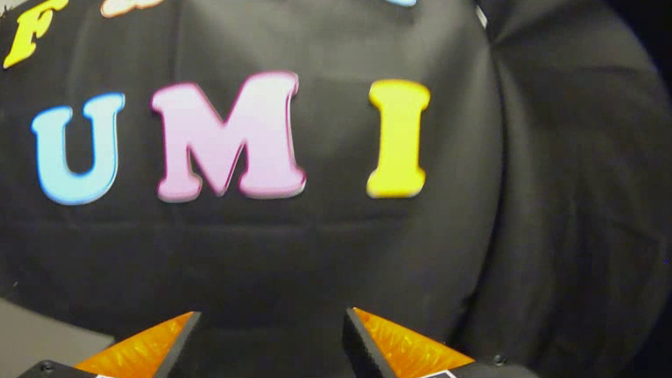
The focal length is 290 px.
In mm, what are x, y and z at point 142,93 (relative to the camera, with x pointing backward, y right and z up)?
(-573, -467, 292)

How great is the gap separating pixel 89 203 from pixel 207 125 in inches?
16.21

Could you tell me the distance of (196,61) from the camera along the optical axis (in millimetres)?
596

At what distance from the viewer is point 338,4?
2.148ft

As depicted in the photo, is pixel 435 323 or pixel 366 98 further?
pixel 435 323

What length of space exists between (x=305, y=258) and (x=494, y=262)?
606 millimetres

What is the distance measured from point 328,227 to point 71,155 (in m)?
0.740

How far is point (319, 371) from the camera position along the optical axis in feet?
2.449

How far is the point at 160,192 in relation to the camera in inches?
23.97

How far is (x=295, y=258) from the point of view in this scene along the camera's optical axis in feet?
2.279

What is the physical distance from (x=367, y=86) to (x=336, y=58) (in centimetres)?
11.3

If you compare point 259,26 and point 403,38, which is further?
point 403,38

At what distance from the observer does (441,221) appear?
0.768 meters

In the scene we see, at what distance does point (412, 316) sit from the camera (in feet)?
2.583

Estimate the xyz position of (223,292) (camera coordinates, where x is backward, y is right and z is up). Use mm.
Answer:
(-664, -281, -310)

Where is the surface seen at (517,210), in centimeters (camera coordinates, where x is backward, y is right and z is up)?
(-74.3, 55.5, -6.1)

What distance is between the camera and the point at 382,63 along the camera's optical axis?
0.692 m

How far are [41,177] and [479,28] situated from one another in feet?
4.918

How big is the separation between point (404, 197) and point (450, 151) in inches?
7.90

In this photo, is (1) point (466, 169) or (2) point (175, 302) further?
(1) point (466, 169)

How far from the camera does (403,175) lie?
730 mm
